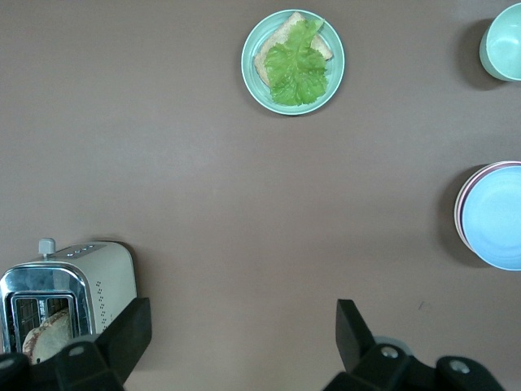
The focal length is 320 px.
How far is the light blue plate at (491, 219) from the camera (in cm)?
62.3
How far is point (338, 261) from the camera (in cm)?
65.5
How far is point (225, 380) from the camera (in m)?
0.684
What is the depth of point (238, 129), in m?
0.641
